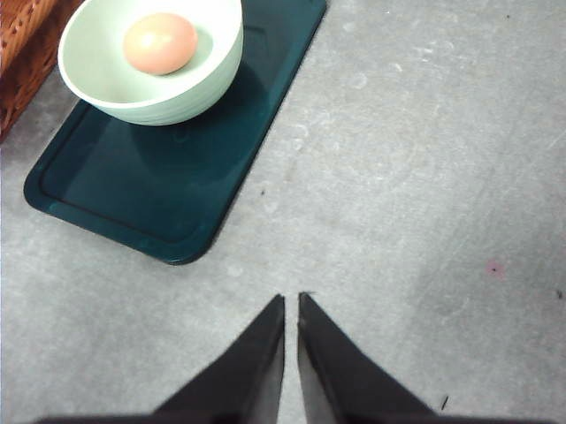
<question>Please report the distance between the lens and point [301, 47].</question>
<answer>0.325 metres</answer>
<question>Which lies at a shorter distance from the camera: point [235, 331] or point [184, 49]?</question>
<answer>point [235, 331]</answer>
<question>How far is point [176, 132] from me, looking through this camera?</question>
<answer>0.315 metres</answer>
<question>Tell me the distance from the camera to point [438, 51].</question>
<answer>0.313 metres</answer>
<question>From the camera's point of view, is point [251, 310] more than 0.41 metres away? Reply YES or NO.</question>
<answer>NO</answer>
<question>How much distance separates the camera from point [517, 389]?</question>
<answer>0.220 metres</answer>
